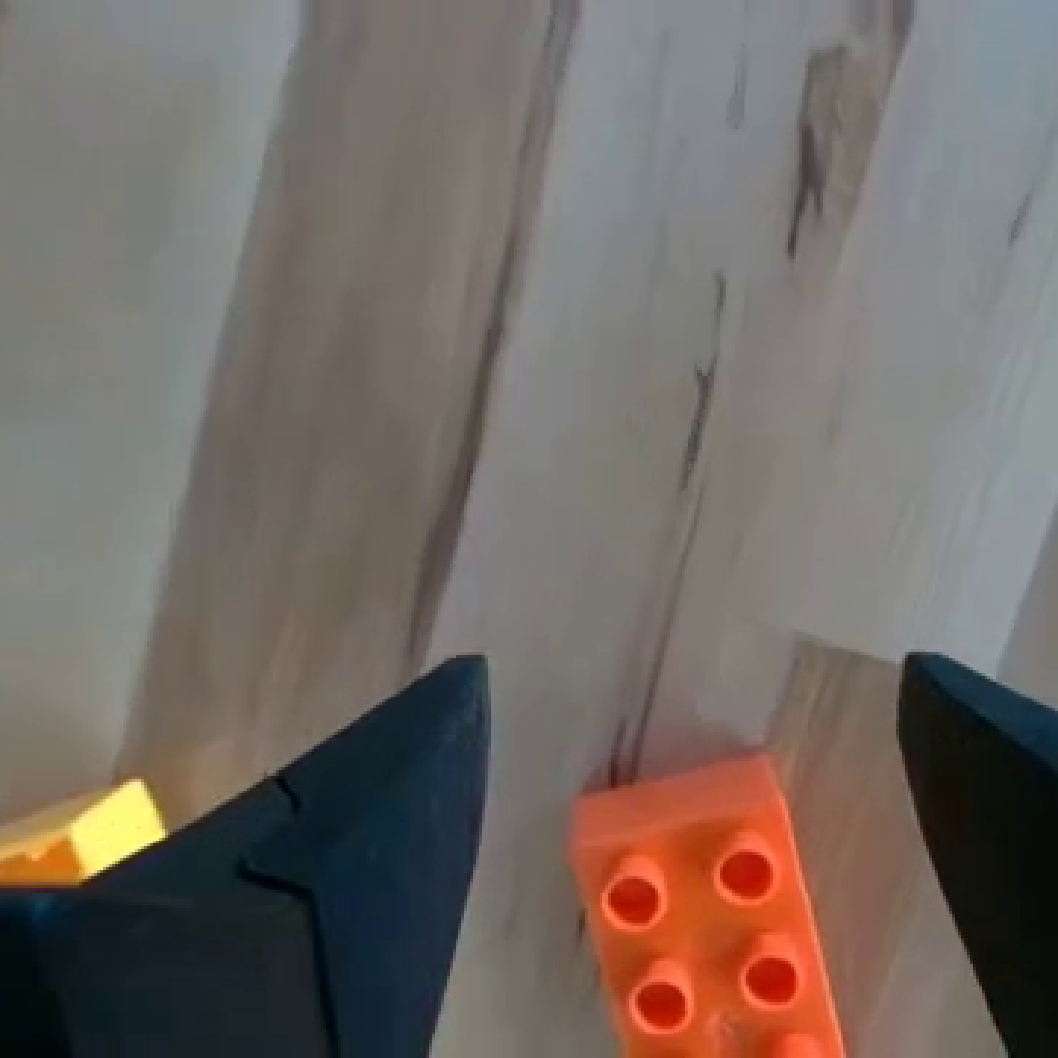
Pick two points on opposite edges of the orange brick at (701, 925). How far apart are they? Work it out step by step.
True size ≈ 3.1 cm
Endpoints: (592, 951), (810, 901)
Size in pixels = √((810 - 592)² + (951 - 901)²) = 224 px
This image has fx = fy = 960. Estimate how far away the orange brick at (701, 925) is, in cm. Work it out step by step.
Distance = focal length × true size / size in pixels = 960 × 3.1 / 224 = 13.3 cm
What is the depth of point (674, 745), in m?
0.153
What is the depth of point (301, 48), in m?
0.141
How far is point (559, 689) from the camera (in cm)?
15.2
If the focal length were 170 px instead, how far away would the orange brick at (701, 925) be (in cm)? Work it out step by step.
Distance = focal length × true size / size in pixels = 170 × 3.1 / 224 = 2.4 cm
